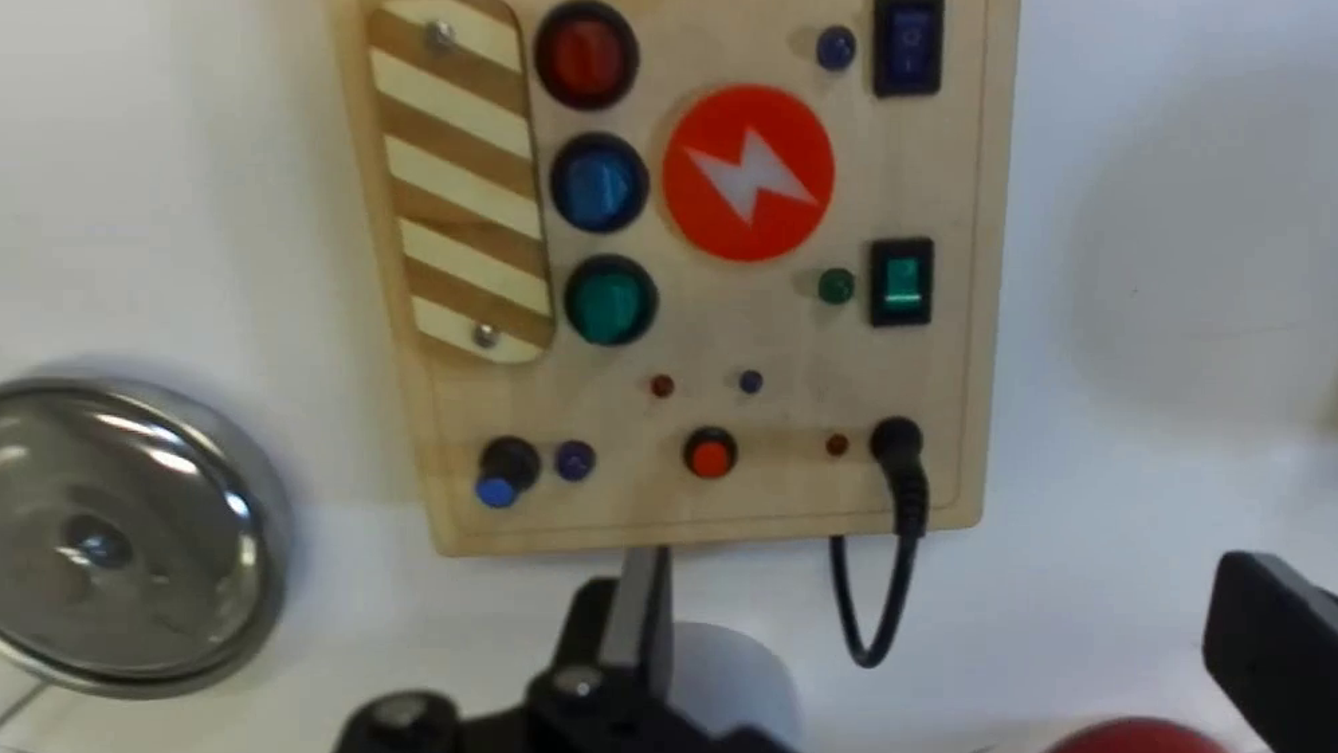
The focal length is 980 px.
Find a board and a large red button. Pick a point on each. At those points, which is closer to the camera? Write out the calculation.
Board: pixel (750, 499), depth: about 26.1 cm
Large red button: pixel (587, 58), depth: about 21.0 cm
Comparison: 21.0 < 26.1
Closer: large red button
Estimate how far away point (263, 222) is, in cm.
25.5
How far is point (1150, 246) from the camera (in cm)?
26.5
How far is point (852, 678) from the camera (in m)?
0.321
